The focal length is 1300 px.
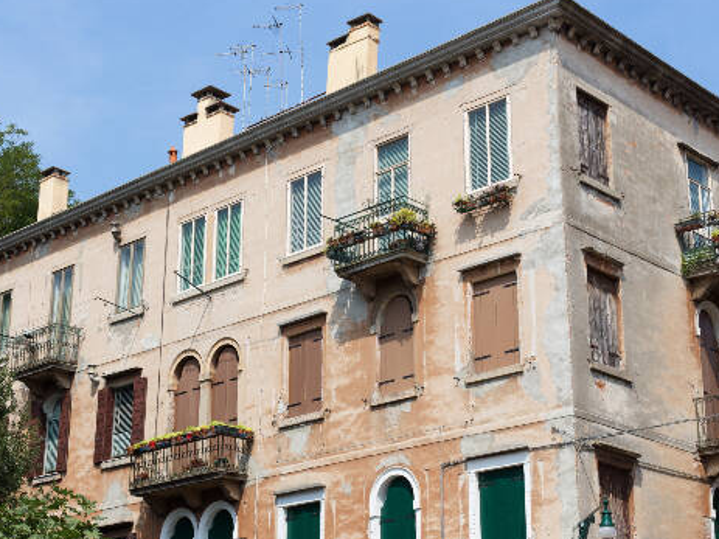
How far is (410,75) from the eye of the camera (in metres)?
28.1

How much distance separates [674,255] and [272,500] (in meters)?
10.1

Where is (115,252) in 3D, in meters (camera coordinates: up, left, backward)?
(0.46, 6.49, -34.63)

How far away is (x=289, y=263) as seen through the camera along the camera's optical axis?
97.4 feet

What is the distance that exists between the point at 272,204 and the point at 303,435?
5838mm

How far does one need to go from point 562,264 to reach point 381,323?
15.1ft

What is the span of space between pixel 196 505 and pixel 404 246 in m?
8.14

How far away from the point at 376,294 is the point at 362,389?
203cm

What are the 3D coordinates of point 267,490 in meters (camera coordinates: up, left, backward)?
(-4.83, 2.01, -28.47)

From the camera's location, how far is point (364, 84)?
2891cm

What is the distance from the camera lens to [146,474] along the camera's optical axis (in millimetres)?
29920

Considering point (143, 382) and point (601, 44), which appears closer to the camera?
point (601, 44)

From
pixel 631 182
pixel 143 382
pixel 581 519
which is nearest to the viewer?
pixel 581 519

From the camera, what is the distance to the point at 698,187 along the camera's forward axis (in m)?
29.0

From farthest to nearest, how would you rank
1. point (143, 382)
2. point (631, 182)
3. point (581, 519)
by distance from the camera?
point (143, 382), point (631, 182), point (581, 519)

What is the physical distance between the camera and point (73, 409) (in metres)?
34.1

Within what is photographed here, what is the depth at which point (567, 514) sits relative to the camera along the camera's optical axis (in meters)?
22.9

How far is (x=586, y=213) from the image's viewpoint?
1003 inches

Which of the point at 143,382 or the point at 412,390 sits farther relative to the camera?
the point at 143,382

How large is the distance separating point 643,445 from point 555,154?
5815mm

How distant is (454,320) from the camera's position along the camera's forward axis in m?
25.9

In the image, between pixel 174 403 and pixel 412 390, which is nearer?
pixel 412 390

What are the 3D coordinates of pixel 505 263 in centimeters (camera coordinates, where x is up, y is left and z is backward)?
(12, -285, -2551)
